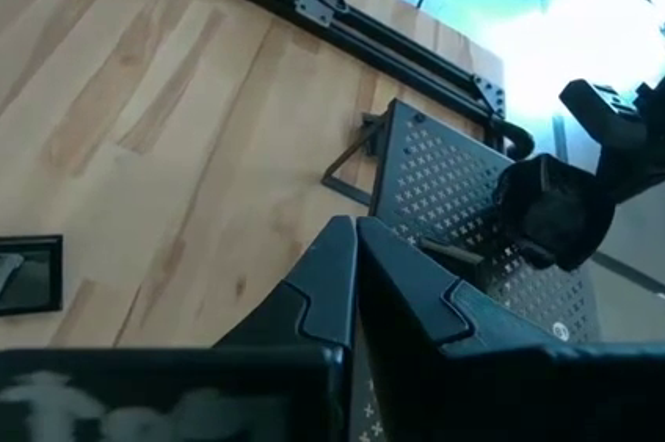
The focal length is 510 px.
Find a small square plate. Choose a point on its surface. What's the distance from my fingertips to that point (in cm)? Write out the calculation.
Where the fingertips would meet: pixel (366, 244), depth ≈ 10.9 cm
Small square plate: pixel (14, 284), depth ≈ 38.8 cm
Forward = object depth - fingertip depth = 38.8 - 10.9 = 27.9 cm
Right of the fingertips ≈ -24.2 cm
Down from the fingertips ≈ 7.9 cm
Straight-line distance = sqrt(forward^2 + right^2 + down^2) = sqrt(27.9^2 + (-24.2)^2 + 7.9^2) = 37.8 cm
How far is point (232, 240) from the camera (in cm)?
49.5
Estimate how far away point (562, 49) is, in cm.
295.2
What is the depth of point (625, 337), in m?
1.991
